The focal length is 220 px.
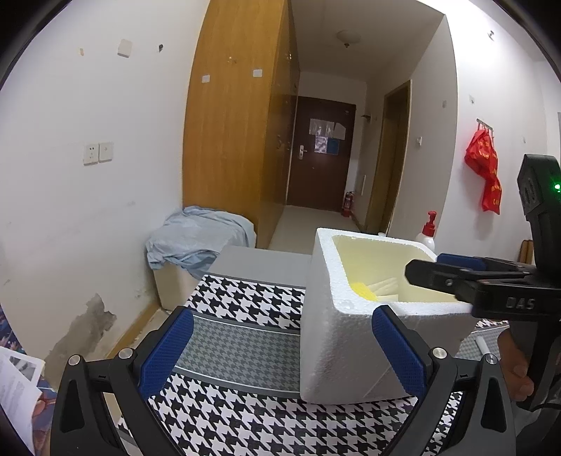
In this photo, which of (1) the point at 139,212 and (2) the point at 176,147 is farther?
(2) the point at 176,147

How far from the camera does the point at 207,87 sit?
1.112 m

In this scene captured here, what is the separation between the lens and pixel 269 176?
172.3cm

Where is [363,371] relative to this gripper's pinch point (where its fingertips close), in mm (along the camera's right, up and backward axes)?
(78, -88, -41)

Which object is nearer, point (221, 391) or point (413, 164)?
point (221, 391)

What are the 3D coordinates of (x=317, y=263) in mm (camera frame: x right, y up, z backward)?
(41, -23, -254)

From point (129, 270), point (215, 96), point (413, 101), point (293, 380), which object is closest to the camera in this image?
point (293, 380)

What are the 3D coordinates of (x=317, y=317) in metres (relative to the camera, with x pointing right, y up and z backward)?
(0.035, -0.072, -0.201)

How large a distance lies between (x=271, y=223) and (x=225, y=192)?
2.717 ft

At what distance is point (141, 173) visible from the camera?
3.090 feet

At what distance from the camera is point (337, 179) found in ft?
12.174

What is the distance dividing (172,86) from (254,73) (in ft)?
1.726

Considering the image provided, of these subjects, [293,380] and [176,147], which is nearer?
[293,380]

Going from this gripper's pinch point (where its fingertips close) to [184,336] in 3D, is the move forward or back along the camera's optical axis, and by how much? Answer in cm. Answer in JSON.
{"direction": "back", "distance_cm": 3.6}

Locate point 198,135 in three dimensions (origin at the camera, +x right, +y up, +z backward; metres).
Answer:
(-0.571, 0.737, -1.263)

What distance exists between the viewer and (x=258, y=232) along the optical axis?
1.570m

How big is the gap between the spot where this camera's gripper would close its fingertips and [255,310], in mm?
253

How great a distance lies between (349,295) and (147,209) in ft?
4.119

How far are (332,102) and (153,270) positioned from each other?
372.7 cm

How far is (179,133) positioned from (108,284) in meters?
1.045

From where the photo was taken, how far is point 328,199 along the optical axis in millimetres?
3873

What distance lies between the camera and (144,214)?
3.451 feet

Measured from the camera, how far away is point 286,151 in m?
2.792

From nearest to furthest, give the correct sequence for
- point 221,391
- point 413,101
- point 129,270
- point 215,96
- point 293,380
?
point 221,391 < point 293,380 < point 129,270 < point 215,96 < point 413,101

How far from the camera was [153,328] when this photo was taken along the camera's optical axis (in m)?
1.104

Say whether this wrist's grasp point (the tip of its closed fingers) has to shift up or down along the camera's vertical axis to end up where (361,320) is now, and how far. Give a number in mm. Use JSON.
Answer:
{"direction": "down", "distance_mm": 20}

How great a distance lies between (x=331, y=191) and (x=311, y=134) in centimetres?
110.3
